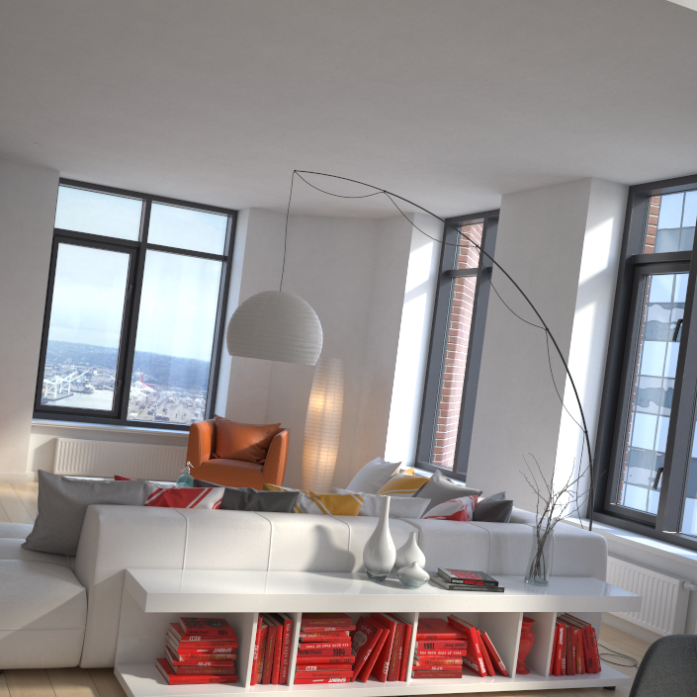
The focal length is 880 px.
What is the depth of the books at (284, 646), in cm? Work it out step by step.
Opposite edges: (280, 614), (282, 684)
Physical span ≈ 31.2 cm
Span in the image = √((282 - 280)² + (684 - 614)²) = 70 px
Distance from the camera = focal length · physical span / span in the image = 880 · 31.2 / 70 = 392.2 cm
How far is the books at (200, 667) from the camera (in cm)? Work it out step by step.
Opposite edges: (169, 665), (235, 669)
Physical span ≈ 28.6 cm
Span in the image = √((235 - 169)² + (669 - 665)²) = 66 px
Distance from the camera = focal length · physical span / span in the image = 880 · 28.6 / 66 = 381.3 cm
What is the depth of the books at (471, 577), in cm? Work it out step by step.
Opposite edges: (438, 575), (495, 579)
Physical span ≈ 27.9 cm
Span in the image = √((495 - 438)² + (579 - 575)²) = 57 px
Distance from the camera = focal length · physical span / span in the image = 880 · 27.9 / 57 = 430.7 cm
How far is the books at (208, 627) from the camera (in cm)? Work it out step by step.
Opposite edges: (180, 626), (232, 629)
Physical span ≈ 22.7 cm
Span in the image = √((232 - 180)² + (629 - 626)²) = 52 px
Distance from the camera = focal length · physical span / span in the image = 880 · 22.7 / 52 = 384.2 cm
